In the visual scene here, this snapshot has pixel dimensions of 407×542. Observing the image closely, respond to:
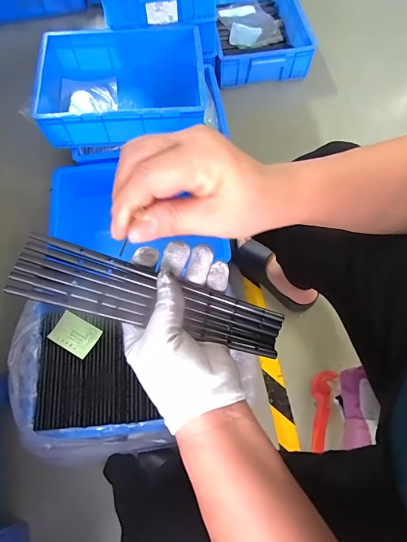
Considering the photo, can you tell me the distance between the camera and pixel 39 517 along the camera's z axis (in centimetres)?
70.9

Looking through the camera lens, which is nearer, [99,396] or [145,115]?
[99,396]

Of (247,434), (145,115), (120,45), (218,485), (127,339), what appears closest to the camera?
(218,485)

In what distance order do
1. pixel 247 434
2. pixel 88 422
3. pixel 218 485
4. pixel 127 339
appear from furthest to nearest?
pixel 88 422, pixel 127 339, pixel 247 434, pixel 218 485

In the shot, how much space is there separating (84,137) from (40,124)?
9.9 centimetres

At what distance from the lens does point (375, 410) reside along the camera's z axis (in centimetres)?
49.1

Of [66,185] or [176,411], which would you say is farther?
[66,185]

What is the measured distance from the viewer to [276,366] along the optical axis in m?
0.759

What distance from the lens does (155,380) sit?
24.7 centimetres

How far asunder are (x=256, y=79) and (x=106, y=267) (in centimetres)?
106.7

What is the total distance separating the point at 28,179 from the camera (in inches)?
39.70

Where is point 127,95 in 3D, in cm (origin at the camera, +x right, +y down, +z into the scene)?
(-21.1, -48.8, 94.8)

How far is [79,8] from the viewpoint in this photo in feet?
4.282

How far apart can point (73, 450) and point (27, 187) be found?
2.448 ft

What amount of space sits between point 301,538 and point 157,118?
0.822 m

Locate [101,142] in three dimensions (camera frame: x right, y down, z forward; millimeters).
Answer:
(-264, -330, 879)

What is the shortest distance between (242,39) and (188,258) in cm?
117.8

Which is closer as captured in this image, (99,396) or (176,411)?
(176,411)

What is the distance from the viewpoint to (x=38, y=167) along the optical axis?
1015mm

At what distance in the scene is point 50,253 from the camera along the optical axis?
270 millimetres

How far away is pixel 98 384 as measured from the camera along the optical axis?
644 mm

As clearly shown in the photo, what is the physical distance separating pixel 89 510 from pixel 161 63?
1123 mm

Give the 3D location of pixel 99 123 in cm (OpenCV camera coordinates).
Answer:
(-24.9, -35.4, 81.8)
